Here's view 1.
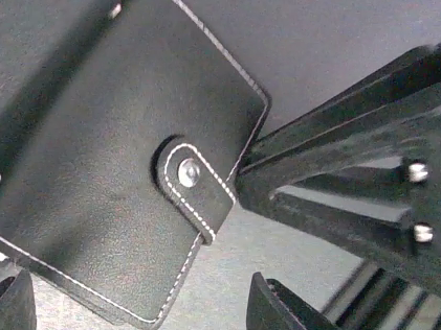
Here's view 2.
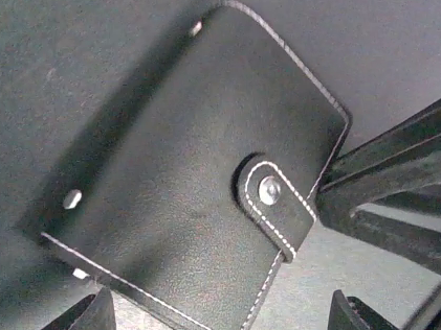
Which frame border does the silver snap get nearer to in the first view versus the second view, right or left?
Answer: left
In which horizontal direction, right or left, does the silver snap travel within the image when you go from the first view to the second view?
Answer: right
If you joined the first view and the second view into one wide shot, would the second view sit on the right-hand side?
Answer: no
